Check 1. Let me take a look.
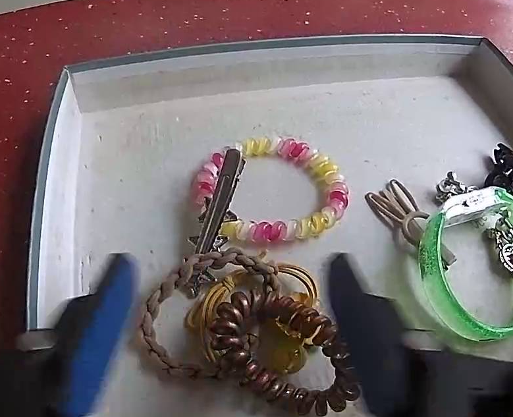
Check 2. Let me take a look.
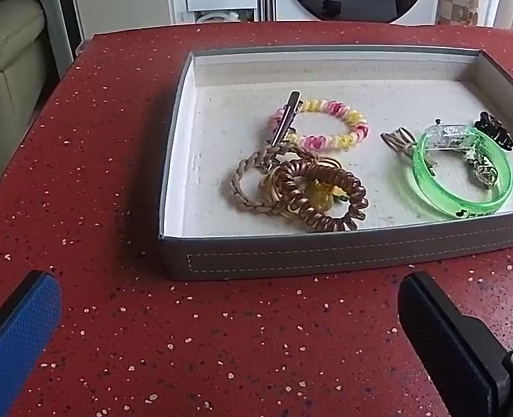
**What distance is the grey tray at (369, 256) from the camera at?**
193 millimetres

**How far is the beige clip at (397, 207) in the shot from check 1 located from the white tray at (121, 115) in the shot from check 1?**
141 millimetres

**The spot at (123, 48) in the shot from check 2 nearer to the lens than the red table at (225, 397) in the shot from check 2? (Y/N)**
N

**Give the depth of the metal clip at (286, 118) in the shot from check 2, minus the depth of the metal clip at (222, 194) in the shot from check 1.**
112 millimetres

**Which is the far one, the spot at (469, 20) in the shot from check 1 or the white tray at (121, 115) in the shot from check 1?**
The spot at (469, 20) in the shot from check 1

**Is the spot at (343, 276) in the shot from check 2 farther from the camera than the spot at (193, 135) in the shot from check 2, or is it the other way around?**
The spot at (193, 135) in the shot from check 2

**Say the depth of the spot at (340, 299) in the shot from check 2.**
191 millimetres

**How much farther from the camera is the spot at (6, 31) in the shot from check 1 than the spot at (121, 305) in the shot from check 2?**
60 millimetres

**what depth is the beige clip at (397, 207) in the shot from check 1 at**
168 millimetres

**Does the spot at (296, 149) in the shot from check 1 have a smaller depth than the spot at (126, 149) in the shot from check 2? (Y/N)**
Y

